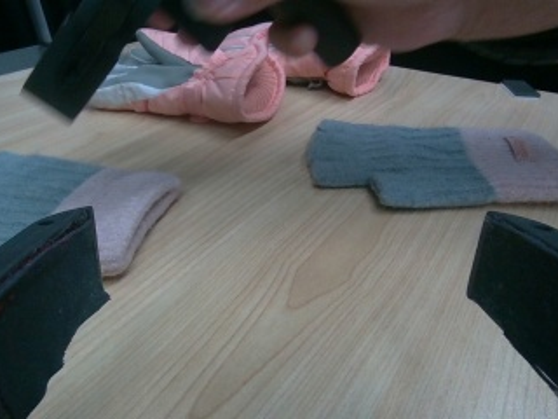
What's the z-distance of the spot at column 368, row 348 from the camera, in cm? Estimated at 14.9 centimeters.
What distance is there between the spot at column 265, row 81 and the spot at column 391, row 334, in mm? 247 millimeters
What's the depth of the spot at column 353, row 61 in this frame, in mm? 339 millimeters.
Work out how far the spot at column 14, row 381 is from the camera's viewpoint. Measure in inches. Somewhere near 2.3 inches.
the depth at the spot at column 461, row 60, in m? Roughly 0.474 meters from the viewpoint.
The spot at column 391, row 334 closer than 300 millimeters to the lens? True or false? true
